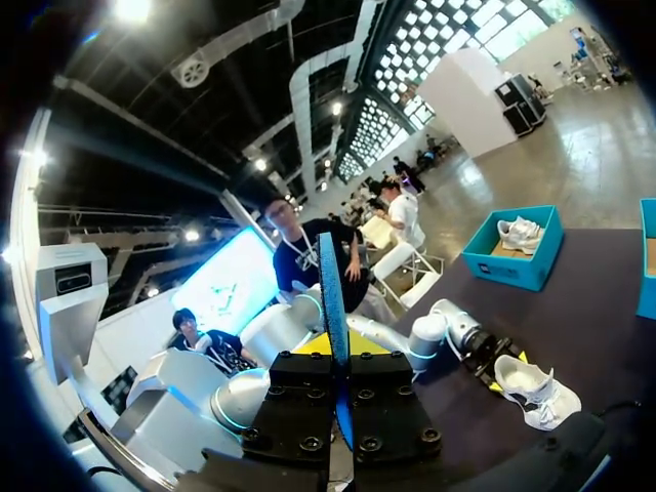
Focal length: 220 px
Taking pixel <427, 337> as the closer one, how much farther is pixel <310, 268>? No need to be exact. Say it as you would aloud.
sixty-seven centimetres
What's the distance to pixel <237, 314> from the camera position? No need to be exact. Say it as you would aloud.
one hundred sixty-seven centimetres
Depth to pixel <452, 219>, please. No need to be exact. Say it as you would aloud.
three hundred thirty-eight centimetres
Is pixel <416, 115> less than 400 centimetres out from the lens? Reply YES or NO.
NO
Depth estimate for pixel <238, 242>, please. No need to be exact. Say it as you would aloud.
one hundred seventy-six centimetres
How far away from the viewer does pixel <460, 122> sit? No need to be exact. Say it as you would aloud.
four hundred forty-three centimetres
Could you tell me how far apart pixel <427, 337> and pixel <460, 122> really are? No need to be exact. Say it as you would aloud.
six hundred fifteen centimetres
